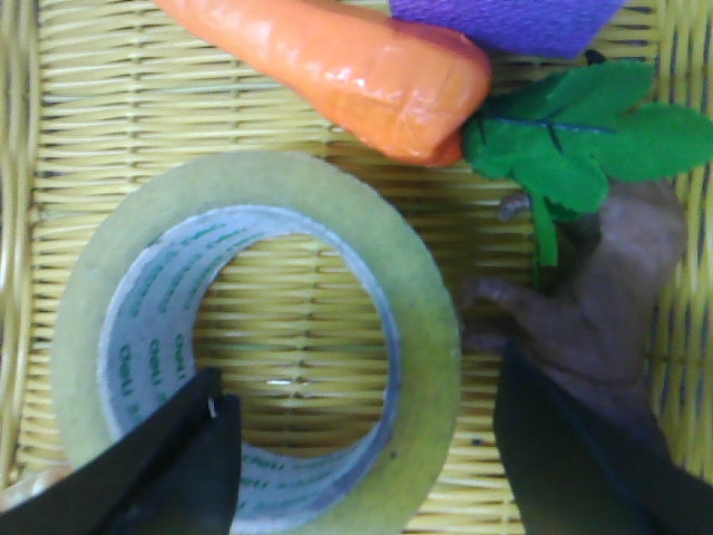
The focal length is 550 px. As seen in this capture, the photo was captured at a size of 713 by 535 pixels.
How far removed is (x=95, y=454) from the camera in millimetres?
146

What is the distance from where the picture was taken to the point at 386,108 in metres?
0.16

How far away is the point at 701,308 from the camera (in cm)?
16.3

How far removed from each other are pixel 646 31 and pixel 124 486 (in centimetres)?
19.6

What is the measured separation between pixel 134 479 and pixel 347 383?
12.3cm

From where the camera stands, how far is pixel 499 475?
0.18 m

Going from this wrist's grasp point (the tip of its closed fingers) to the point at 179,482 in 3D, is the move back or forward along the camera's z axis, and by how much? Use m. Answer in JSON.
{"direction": "back", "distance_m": 0.031}

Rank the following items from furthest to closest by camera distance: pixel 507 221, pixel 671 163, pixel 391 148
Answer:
pixel 507 221, pixel 391 148, pixel 671 163

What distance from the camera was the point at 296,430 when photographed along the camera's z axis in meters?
0.19

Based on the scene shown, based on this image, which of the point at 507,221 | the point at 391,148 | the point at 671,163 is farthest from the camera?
the point at 507,221

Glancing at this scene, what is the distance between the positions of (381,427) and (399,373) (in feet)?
0.05

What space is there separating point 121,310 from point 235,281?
0.05m

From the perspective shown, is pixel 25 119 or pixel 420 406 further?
pixel 25 119

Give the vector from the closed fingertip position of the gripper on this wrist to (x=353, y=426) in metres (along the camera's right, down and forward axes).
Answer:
(-0.003, 0.028, 0.075)

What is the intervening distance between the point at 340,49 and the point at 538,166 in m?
0.07

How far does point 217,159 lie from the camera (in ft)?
0.48

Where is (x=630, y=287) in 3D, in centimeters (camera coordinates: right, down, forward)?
(7.9, 0.9, 15.7)

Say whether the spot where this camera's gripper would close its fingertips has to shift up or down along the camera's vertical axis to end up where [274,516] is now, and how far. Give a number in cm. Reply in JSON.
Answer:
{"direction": "down", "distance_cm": 3.3}

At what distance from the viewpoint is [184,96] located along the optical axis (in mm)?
201

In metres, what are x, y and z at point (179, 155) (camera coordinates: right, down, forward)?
(-0.063, -0.036, 0.201)

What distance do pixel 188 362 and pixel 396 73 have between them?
117 mm

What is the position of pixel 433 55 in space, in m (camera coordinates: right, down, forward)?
(0.022, -0.055, 0.151)

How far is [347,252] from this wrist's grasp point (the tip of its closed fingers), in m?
0.04

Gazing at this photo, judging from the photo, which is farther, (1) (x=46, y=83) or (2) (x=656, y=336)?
(1) (x=46, y=83)

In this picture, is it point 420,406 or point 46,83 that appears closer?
point 420,406

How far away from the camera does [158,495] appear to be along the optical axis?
0.08 meters

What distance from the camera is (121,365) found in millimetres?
152
